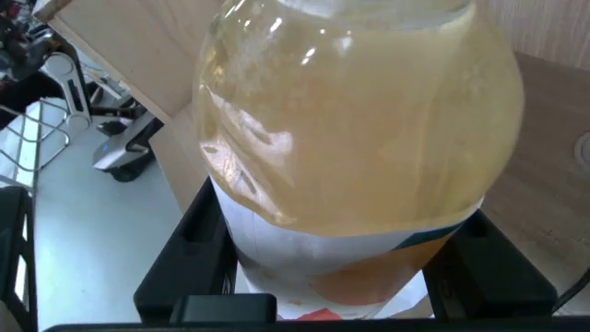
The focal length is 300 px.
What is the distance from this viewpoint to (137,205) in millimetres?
1584

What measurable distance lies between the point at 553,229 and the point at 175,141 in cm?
58.0

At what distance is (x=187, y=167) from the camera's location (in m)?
0.534

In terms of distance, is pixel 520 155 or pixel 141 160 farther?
pixel 141 160

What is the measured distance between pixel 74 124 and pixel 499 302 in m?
1.902

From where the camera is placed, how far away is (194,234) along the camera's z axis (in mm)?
82

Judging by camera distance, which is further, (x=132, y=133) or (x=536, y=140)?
(x=132, y=133)

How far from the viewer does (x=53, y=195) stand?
1.961 meters

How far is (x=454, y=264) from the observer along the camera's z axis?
0.245ft

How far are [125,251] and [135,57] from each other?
117.6cm

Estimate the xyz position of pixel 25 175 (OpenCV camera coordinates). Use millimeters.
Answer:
(-1987, 85, 2205)

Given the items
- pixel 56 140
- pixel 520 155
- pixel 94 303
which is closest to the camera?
pixel 520 155

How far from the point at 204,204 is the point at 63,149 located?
9.201 ft

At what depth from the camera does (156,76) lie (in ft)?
1.961

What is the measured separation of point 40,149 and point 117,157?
1.409 metres

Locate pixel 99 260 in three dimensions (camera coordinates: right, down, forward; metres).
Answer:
(-0.953, 0.470, 1.458)

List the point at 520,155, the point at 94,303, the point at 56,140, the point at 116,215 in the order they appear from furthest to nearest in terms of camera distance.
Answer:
the point at 56,140, the point at 116,215, the point at 94,303, the point at 520,155

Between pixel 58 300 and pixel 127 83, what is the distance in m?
1.392

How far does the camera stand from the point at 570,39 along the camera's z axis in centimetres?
30.0

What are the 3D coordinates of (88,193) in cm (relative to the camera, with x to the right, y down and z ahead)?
(-125.2, 17.7, 182.3)

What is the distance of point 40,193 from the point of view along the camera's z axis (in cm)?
205.5

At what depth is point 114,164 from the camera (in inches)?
62.27

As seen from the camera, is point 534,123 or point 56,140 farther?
point 56,140
